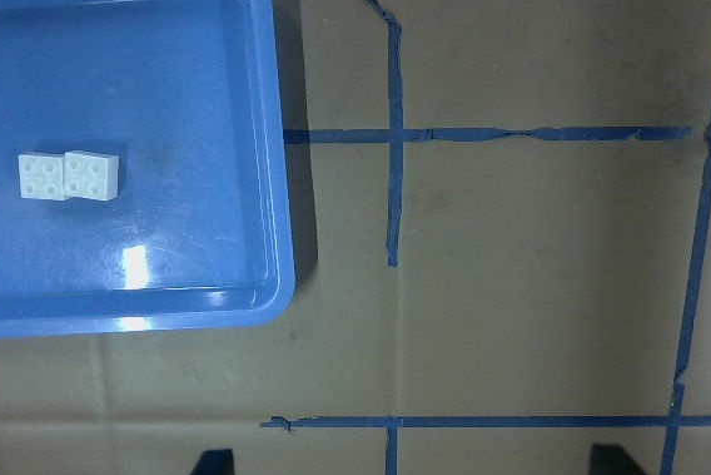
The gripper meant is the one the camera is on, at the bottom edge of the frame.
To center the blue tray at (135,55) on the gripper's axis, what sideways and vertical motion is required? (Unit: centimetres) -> left by 18.1 cm, up by 16.9 cm
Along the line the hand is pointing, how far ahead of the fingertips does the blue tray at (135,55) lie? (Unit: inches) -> 11.2 in
